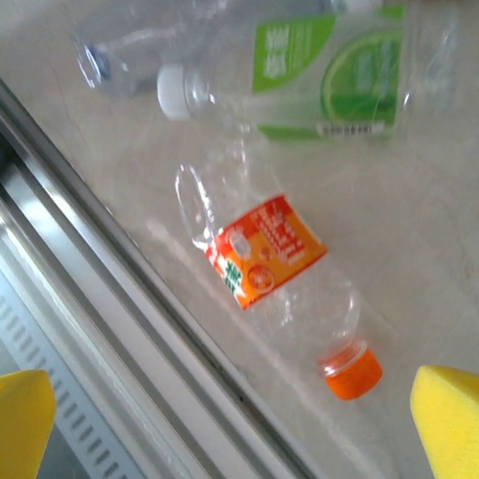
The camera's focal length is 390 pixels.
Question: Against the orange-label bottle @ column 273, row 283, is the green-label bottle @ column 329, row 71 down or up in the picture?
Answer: up

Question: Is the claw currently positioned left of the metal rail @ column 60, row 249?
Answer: no

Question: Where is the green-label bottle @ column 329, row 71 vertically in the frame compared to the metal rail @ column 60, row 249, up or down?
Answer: up

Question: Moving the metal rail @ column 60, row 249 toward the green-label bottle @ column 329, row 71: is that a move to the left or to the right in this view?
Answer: right

